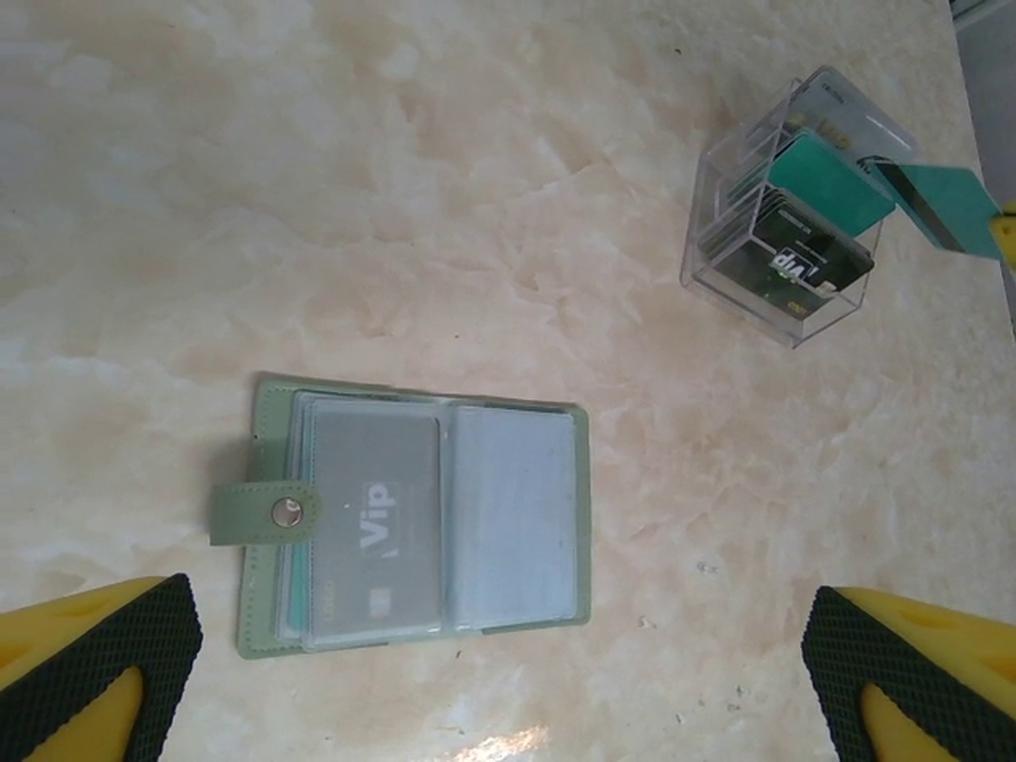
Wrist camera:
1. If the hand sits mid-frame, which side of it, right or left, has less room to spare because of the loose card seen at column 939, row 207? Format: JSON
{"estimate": "right"}
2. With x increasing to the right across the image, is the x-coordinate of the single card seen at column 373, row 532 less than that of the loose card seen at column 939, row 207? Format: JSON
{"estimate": "yes"}
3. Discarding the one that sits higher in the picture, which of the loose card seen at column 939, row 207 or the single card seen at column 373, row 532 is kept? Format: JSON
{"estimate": "the single card"}
